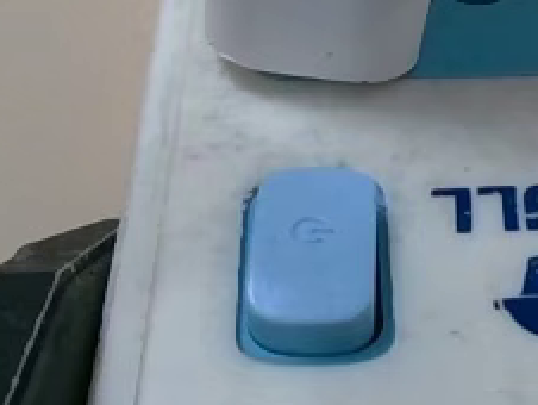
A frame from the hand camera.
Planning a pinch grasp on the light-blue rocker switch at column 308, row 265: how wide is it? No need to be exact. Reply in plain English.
Probably around 11 millimeters.
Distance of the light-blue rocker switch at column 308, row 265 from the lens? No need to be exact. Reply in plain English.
Approximately 74 millimeters.
